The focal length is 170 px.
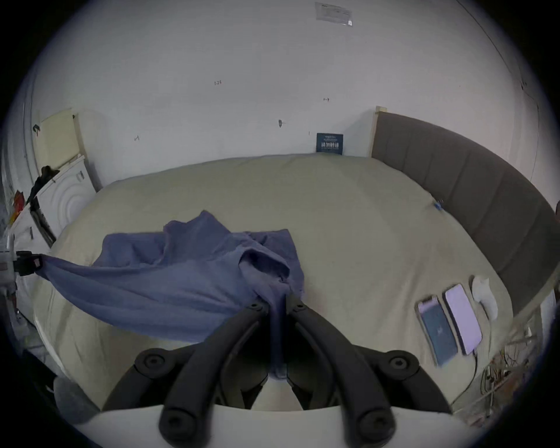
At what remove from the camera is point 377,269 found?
28.7 centimetres

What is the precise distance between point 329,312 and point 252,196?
1.294 feet

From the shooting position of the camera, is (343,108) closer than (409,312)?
No

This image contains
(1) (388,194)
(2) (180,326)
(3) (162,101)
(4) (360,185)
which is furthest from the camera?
(3) (162,101)

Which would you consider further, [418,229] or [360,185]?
[360,185]

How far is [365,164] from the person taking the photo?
0.74 metres

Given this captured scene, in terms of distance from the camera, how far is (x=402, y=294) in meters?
0.24

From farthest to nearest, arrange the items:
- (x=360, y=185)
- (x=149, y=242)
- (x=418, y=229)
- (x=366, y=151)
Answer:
(x=366, y=151)
(x=360, y=185)
(x=418, y=229)
(x=149, y=242)

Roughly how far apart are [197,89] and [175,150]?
1.349ft

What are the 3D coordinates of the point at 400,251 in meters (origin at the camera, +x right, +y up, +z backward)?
(0.275, -0.062, -0.311)

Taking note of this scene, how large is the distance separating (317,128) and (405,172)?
55.9cm

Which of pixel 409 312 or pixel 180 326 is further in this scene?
pixel 409 312

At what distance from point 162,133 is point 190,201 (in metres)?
0.71

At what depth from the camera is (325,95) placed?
0.74 metres

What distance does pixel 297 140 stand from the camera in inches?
35.95

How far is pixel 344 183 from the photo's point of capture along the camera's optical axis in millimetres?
567

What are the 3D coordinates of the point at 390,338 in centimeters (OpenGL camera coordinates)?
(17.8, -18.4, -18.6)

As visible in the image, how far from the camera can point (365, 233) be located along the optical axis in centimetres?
36.3

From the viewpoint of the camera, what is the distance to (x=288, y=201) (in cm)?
47.9

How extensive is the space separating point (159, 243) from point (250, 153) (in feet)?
2.70

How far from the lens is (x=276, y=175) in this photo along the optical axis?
2.096 feet

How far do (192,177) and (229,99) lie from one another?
49.1cm

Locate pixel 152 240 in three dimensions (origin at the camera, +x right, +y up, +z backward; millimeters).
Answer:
(-253, -32, -266)
